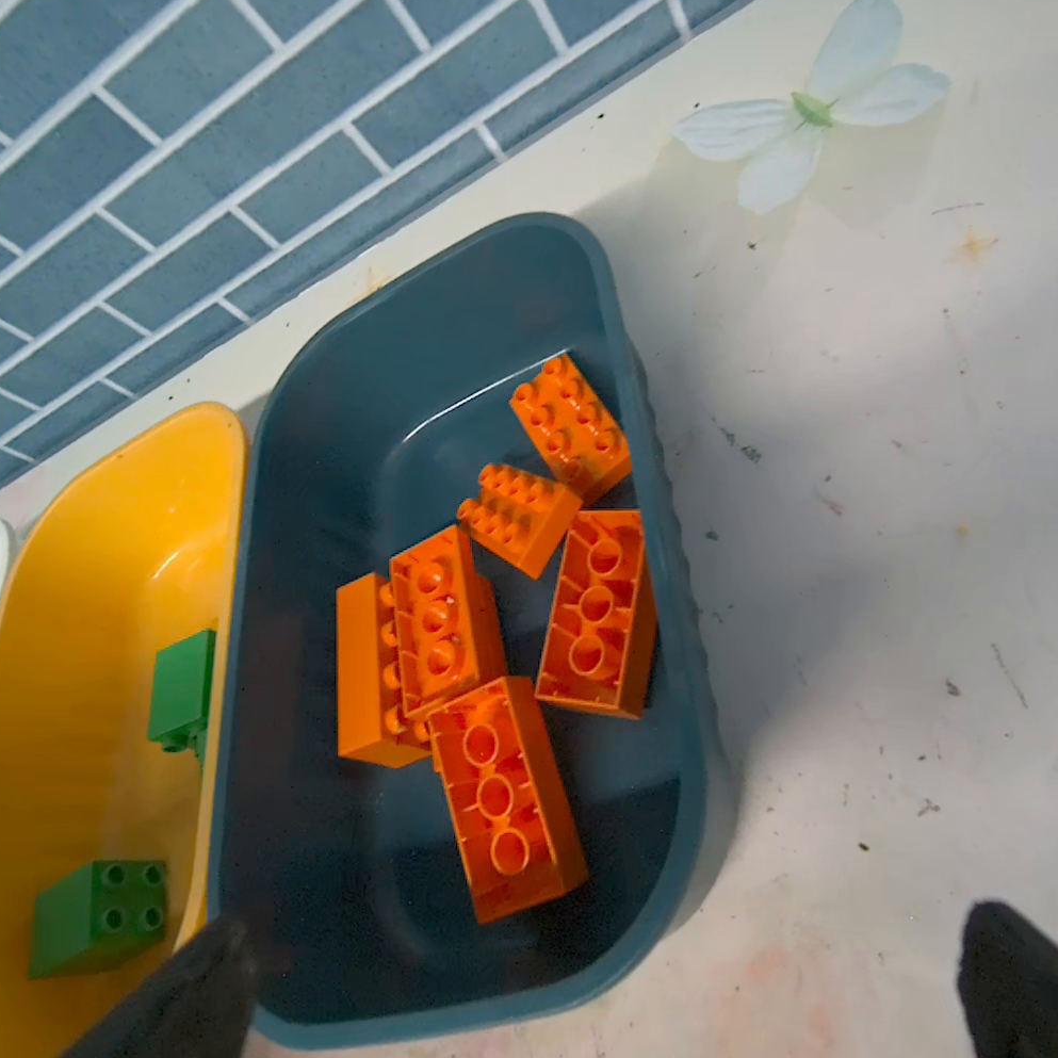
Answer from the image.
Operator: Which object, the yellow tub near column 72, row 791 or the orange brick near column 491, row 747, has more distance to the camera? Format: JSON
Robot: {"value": "yellow tub"}
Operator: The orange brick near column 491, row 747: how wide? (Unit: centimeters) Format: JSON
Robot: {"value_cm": 3.7}
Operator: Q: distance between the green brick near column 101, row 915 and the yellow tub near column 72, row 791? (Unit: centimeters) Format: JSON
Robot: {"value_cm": 7.7}
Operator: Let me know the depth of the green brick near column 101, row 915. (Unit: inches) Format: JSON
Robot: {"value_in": 11.4}
